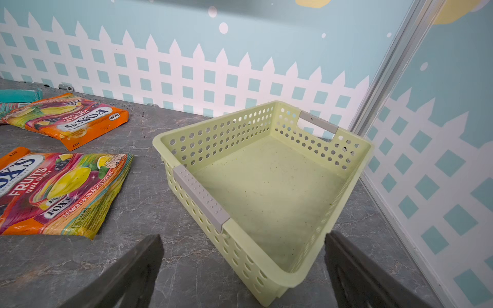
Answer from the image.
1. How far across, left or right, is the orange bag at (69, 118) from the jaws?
Left: 34.4 cm.
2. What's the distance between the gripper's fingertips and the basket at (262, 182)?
20.7 cm.
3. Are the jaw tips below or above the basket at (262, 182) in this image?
Below.
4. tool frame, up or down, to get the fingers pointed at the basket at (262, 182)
Down.
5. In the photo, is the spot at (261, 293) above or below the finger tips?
Below.
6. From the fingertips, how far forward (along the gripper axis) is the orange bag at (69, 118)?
26.3 cm.
